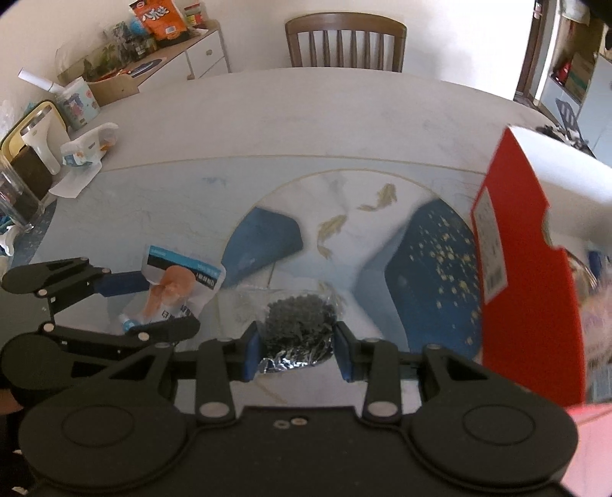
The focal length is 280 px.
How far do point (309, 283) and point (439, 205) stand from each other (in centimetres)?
15.9

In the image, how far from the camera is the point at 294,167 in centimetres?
31.3

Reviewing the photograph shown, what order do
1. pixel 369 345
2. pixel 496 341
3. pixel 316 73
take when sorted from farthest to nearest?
pixel 316 73
pixel 496 341
pixel 369 345

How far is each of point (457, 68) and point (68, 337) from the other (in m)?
1.38

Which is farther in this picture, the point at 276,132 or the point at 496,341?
the point at 276,132

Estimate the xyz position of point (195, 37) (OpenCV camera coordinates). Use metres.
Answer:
(-0.394, -0.840, 0.767)

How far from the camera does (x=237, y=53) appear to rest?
980 millimetres

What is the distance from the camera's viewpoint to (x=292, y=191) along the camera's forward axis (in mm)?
292

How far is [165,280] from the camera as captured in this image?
0.657 ft

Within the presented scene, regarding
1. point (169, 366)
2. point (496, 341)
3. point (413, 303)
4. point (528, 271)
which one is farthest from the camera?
point (413, 303)

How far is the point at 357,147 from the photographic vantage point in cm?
32.4

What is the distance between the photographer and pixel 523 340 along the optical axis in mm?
132

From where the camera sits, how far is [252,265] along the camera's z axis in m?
0.25

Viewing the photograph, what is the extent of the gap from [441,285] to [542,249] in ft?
0.34

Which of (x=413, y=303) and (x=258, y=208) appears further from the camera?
(x=258, y=208)

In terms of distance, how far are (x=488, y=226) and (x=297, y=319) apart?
0.19m

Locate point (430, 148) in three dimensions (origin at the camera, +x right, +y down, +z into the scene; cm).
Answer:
(16.6, -14.4, 31.5)

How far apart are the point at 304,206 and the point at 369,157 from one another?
4.19 inches

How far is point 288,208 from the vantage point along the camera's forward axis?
0.28 meters

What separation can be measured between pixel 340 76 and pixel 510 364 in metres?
0.52

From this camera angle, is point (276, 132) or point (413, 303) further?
point (276, 132)

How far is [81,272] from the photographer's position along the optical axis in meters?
0.17

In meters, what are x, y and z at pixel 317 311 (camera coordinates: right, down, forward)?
(0.008, 0.025, 0.139)
